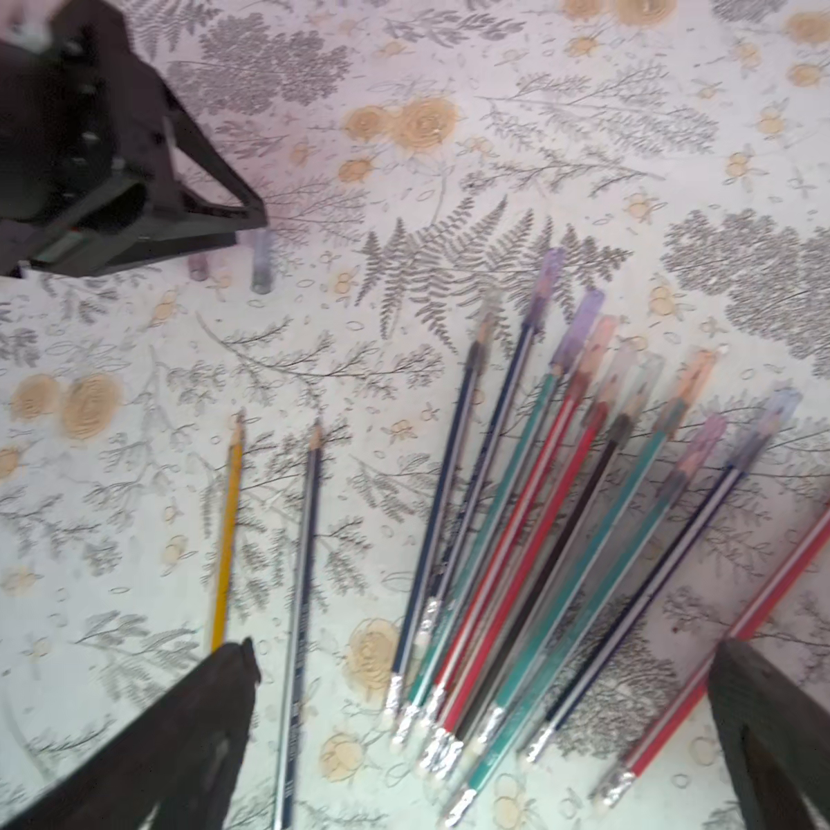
How far must the jaws travel forward to reach the level of the yellow pencil?
1. 15 cm 2. 36 cm 3. 23 cm
Answer:
1. 15 cm
How far to the left or right of where the gripper is pointing is the yellow pencil?
1. 13 cm right 2. 13 cm left
Answer:
2. 13 cm left
